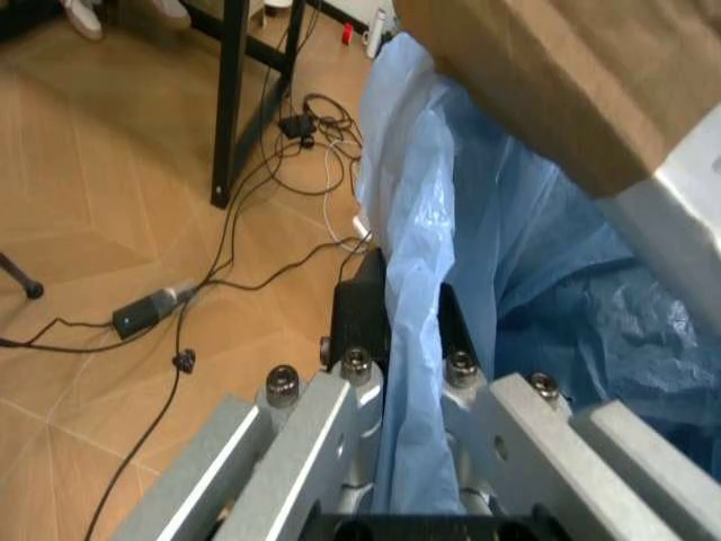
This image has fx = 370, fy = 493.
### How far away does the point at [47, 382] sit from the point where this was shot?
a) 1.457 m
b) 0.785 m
b) 0.785 m

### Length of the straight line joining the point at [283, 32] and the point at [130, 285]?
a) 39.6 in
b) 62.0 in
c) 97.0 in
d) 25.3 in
b) 62.0 in

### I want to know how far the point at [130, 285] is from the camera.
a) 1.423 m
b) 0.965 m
b) 0.965 m

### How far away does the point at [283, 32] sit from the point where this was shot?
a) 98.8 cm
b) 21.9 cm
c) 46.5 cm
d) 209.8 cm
d) 209.8 cm

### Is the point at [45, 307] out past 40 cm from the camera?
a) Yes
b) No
a) Yes

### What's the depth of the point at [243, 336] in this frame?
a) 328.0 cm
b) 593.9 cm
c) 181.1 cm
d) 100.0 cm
d) 100.0 cm

